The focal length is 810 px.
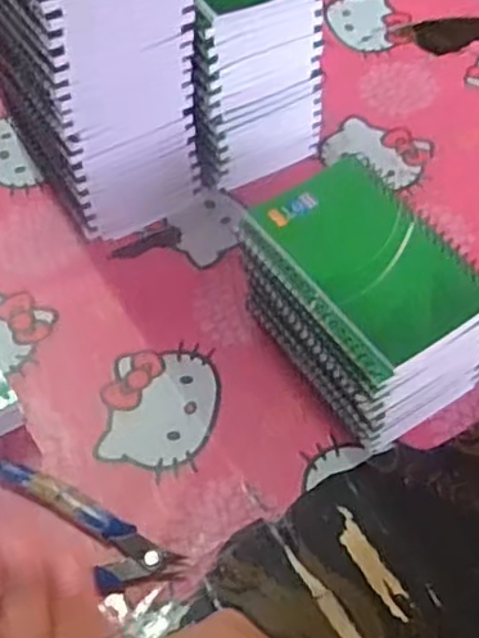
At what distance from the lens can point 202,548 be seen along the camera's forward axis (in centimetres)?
45.4

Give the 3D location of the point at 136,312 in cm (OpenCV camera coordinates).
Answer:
(-6.8, -0.4, 54.9)

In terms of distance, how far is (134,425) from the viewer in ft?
1.64

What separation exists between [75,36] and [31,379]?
0.21 metres

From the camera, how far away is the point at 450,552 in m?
0.45

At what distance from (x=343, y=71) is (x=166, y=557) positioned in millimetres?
442

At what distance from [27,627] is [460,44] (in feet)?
2.00

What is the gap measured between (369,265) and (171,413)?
15.6 cm

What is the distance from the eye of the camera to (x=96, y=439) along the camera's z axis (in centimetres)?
49.5

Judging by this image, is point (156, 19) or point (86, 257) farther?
point (86, 257)

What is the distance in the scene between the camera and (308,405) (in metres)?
0.51

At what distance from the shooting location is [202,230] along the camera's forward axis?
1.942 ft

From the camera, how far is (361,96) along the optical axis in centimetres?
68.0

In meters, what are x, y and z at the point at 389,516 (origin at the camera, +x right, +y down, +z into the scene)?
(0.088, 0.116, 0.464)

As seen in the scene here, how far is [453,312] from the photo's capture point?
43.3 centimetres

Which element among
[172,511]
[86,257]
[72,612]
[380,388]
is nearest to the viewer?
[72,612]

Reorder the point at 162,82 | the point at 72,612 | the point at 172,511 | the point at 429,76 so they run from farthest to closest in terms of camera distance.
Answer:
the point at 429,76 > the point at 162,82 > the point at 172,511 > the point at 72,612

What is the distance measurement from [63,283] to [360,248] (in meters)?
0.22

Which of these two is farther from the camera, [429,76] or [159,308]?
[429,76]

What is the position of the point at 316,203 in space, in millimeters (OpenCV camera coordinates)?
(45, -67, 474)

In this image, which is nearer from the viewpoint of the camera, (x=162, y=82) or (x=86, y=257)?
(x=162, y=82)

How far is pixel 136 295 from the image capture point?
557 millimetres

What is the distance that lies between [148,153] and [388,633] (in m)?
0.34
